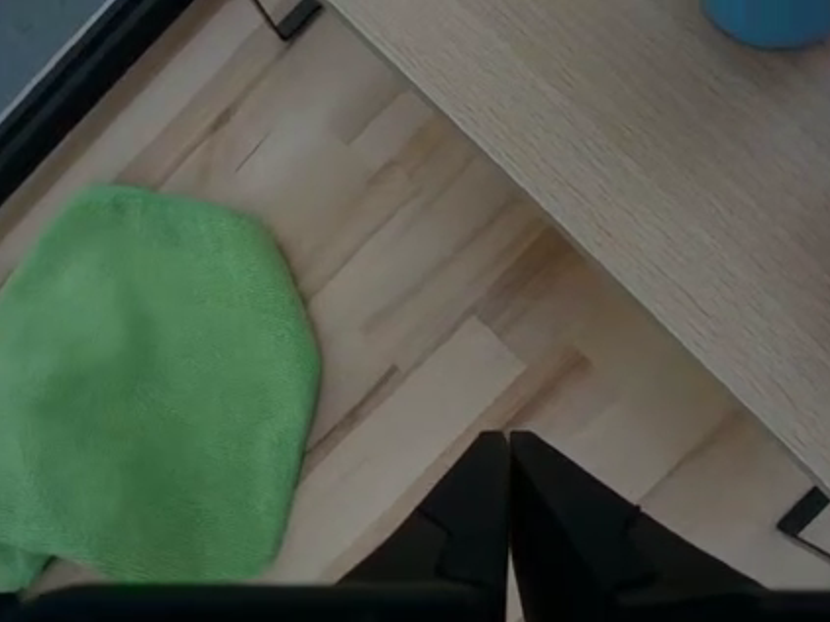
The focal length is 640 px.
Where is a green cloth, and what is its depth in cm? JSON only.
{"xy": [114, 391], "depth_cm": 34.4}
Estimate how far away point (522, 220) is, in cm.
34.9
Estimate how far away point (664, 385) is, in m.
0.339
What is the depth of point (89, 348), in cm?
34.6
